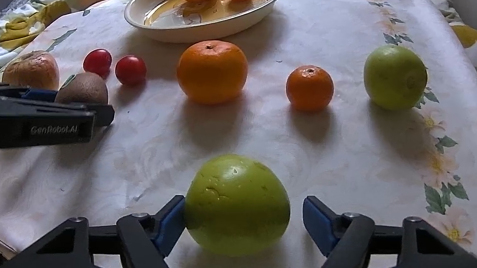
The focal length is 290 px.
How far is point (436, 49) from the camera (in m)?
0.255
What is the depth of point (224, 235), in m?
0.112
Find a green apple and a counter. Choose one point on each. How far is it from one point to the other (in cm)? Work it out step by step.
Green apple: pixel (238, 205), depth ~ 11.2 cm
Counter: pixel (354, 147), depth ~ 19.2 cm
Difference in the image plane ~ 8.3 cm
Depth difference = 19.2 - 11.2 = 8.0 cm
Total distance = sqrt(difference in the image plane**2 + depth difference**2) = sqrt(8.3**2 + 8.0**2) = 11.5 cm
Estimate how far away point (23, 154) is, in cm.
21.8
